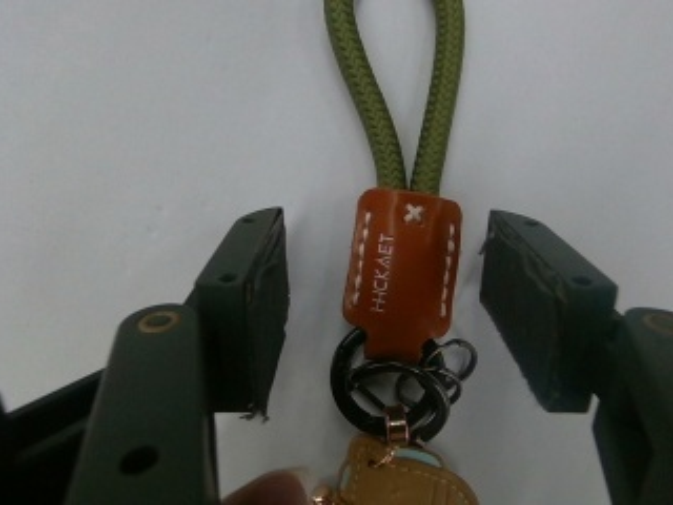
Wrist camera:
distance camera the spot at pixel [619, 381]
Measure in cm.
Roughly 6.6 cm.
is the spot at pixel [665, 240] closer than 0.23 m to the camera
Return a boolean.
true
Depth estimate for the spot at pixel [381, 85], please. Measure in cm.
The depth is 11.6 cm.
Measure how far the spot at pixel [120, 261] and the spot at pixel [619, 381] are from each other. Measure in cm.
11.2 cm or so.
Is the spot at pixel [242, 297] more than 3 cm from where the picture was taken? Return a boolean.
true
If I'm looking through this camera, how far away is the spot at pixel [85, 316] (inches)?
The camera is 4.7 in from the spot at pixel [85, 316].
